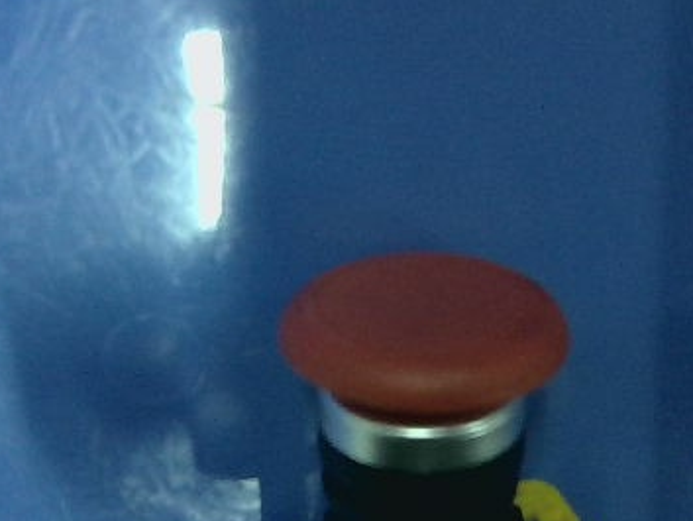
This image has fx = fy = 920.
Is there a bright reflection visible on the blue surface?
Yes, there is a bright white reflection on the blue surface.
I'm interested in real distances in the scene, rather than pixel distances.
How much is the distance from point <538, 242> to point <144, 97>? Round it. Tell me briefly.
3 inches
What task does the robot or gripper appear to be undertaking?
Possibly approaching or pressing a button
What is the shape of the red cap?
The red cap is round and domed, resembling the top of a mushroom.
